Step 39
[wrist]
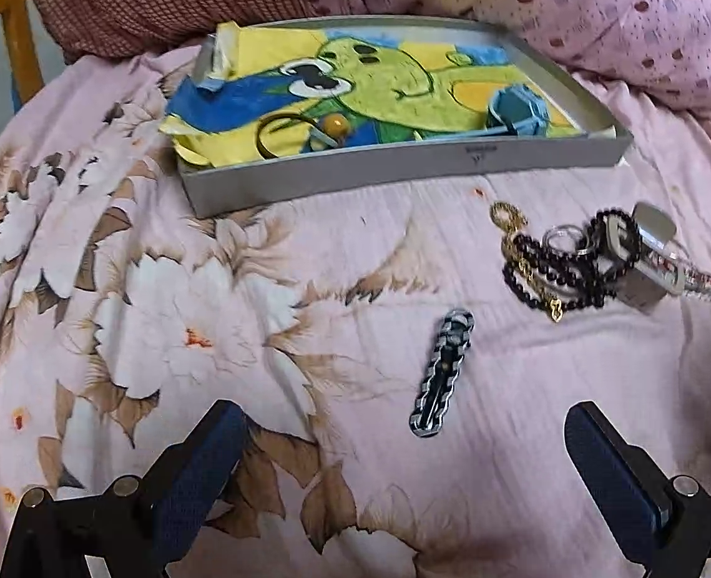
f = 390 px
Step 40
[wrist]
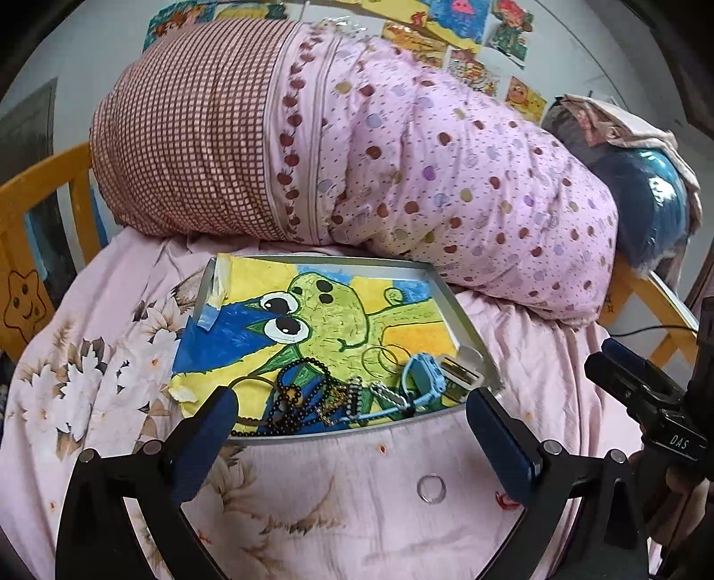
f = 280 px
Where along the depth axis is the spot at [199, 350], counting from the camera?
10.1 inches

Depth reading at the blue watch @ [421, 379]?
11.0 inches

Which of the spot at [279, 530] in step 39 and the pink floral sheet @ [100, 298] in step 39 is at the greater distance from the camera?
The pink floral sheet @ [100, 298] in step 39

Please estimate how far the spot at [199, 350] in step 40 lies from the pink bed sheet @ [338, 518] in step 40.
8.4 inches

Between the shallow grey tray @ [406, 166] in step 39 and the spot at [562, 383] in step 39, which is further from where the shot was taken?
The shallow grey tray @ [406, 166] in step 39

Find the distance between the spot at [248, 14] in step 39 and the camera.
14.0 inches

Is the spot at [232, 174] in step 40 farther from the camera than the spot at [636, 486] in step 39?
Yes

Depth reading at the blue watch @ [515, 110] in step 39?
9.8 inches

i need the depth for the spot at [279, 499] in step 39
4.8 inches

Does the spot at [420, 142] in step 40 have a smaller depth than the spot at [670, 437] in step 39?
No

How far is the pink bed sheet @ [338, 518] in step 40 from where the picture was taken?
7.2 inches

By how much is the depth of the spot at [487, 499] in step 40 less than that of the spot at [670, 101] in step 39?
5.8 inches

